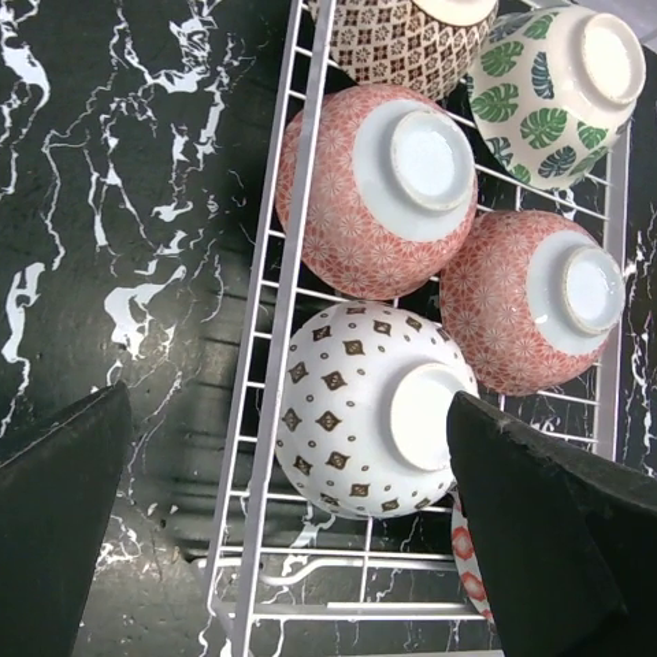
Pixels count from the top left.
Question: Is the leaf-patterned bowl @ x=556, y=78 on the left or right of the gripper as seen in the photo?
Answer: Right.

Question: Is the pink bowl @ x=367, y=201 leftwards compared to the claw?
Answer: No.

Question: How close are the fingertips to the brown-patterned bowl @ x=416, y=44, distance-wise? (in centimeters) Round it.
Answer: Approx. 22 cm.

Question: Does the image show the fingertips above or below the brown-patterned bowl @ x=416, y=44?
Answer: Below.

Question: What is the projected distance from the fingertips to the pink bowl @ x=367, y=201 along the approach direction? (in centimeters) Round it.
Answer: Approx. 12 cm.

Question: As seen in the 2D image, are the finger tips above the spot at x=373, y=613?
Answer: Yes.

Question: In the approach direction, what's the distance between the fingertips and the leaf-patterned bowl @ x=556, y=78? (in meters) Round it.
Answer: Approx. 0.23 m.

